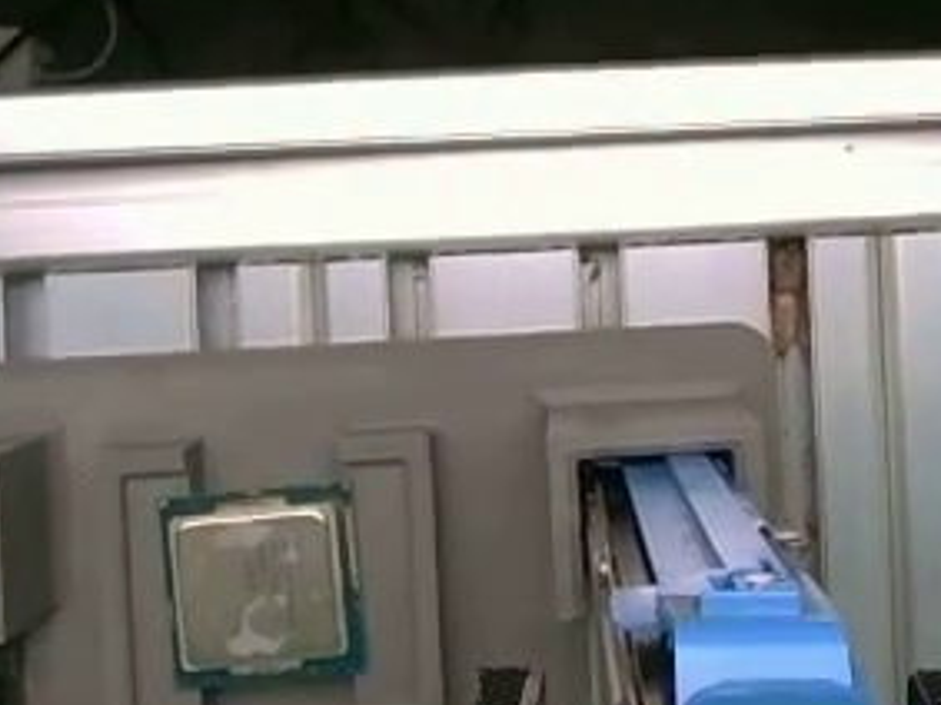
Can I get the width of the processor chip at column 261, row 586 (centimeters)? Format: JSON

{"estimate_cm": 3.7}

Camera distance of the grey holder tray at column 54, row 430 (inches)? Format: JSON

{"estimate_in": 10.3}

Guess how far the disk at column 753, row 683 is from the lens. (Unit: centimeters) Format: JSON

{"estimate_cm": 12.5}

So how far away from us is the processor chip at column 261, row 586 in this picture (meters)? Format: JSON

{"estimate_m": 0.253}

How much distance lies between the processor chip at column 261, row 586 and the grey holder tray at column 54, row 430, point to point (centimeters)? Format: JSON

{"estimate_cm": 5.3}

